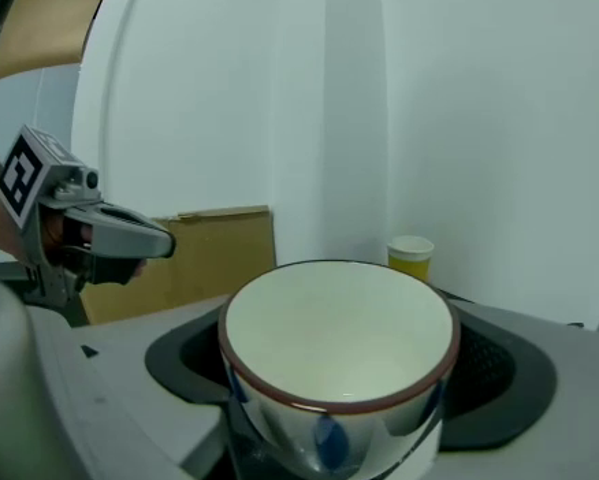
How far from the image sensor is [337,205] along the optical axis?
1.413 ft

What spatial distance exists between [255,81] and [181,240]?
539mm

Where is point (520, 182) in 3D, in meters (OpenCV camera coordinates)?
(0.370, -0.080, 0.217)

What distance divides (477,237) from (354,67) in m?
0.47

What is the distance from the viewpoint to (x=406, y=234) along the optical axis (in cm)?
46.6

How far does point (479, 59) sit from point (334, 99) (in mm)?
312

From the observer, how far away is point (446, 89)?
0.910 feet

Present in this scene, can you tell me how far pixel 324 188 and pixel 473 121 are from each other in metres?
0.33

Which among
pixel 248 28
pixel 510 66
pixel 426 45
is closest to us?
pixel 510 66

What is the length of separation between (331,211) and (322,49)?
35.3cm

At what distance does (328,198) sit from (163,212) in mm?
476

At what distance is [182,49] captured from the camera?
0.43 m

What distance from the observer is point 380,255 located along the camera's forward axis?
53.9 cm

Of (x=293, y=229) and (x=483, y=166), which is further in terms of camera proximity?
(x=293, y=229)

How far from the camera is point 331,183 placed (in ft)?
1.35

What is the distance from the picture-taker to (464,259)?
348 mm

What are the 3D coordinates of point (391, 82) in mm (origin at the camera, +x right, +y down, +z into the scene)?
(220, -392, 384)

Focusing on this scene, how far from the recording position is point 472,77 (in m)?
0.22

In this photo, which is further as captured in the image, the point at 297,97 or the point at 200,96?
the point at 200,96

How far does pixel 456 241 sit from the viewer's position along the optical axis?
1.170 feet

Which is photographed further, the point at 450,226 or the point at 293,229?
the point at 293,229

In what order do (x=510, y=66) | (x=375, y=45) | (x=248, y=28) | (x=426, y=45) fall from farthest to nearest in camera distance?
(x=248, y=28) → (x=375, y=45) → (x=426, y=45) → (x=510, y=66)

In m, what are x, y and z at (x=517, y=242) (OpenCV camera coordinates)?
(0.379, 0.027, 0.246)
